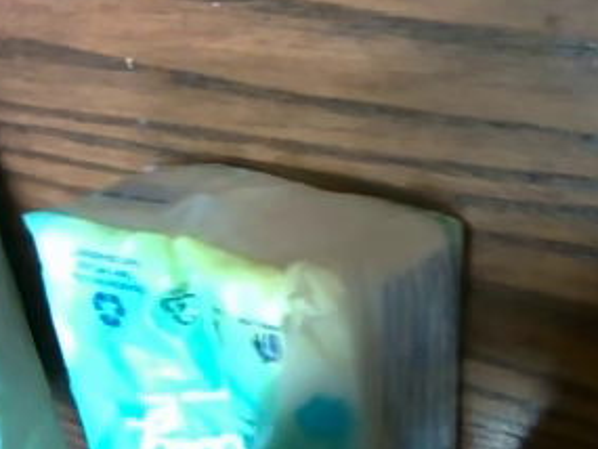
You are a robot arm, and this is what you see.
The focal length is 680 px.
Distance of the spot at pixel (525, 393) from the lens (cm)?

8.6 cm

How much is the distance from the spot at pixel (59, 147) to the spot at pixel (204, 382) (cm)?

5.5 cm

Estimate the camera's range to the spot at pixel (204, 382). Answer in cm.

8.8 cm

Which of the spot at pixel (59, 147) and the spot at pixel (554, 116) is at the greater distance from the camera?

the spot at pixel (59, 147)

